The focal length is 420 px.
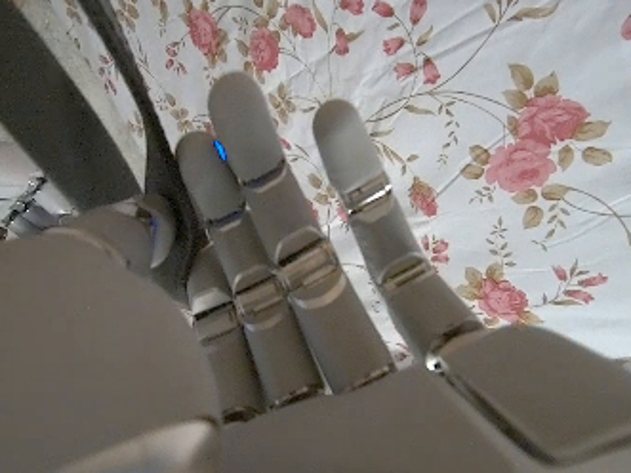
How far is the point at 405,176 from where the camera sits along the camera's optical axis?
567 mm

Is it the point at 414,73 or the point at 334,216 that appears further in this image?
the point at 334,216

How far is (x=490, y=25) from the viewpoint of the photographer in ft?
1.476

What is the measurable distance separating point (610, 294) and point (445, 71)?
0.278 metres

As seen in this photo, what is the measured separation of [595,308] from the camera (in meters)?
0.513

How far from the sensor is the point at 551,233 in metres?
0.507

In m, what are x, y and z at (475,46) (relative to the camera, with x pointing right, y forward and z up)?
(0.149, 0.465, 0.165)

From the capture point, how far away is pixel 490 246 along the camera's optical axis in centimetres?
54.7

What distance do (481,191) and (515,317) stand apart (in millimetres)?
159

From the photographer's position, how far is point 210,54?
62.7 cm

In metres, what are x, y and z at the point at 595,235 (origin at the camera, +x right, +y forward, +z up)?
(0.277, 0.483, -0.003)

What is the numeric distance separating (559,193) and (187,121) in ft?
1.760

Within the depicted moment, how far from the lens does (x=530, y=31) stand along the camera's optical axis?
0.437m

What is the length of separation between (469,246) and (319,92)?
0.259 metres

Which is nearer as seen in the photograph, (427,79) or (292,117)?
(427,79)

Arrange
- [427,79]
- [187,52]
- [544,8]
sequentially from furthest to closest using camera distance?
1. [187,52]
2. [427,79]
3. [544,8]

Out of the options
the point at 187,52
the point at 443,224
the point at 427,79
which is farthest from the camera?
the point at 187,52

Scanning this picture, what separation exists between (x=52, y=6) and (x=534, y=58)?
0.762m

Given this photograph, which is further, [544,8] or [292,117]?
[292,117]

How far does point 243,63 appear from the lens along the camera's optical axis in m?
0.607

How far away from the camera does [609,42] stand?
41.6cm

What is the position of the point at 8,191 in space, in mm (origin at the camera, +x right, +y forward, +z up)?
(-239, 303, 33)

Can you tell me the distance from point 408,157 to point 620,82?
7.75 inches
